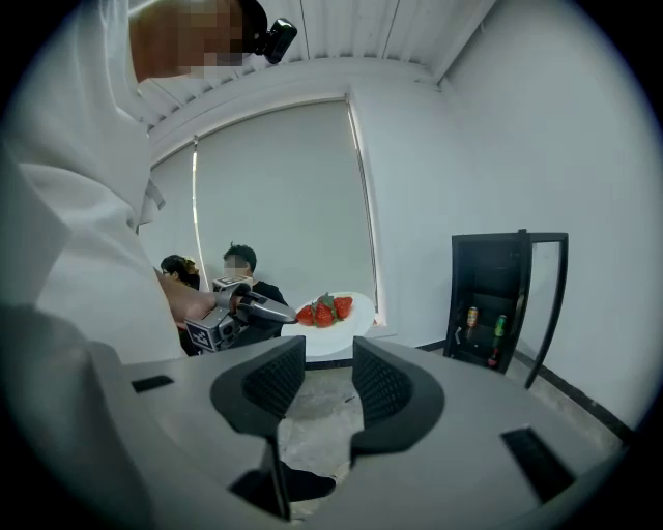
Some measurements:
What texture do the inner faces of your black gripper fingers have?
They have a raised, grid-like texture.
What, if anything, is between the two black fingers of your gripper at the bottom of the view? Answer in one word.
Nothing
Estimate the camera's range to the strawberries seen at x=324, y=310. [meters] No need to be exact. Reply in plain English.
About 0.26 m from the camera.
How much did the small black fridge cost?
Can't tell from a photo.
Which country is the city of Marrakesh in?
Morocco
Checking: how far is the plate seen at x=348, y=329 from the strawberries seen at x=324, y=310, in meters? No need to be exact. Reply in plain English.
Estimated: 0.05 m.
Distance of the point at x=361, y=142 from the lens, in meters? No need to be exact. Reply in plain English.
The camera is 1.16 m from the point at x=361, y=142.
Along the viewing direction, how far away is the plate seen at x=348, y=329, in meters? No need to be exact. Reply in plain English.
About 0.23 m from the camera.
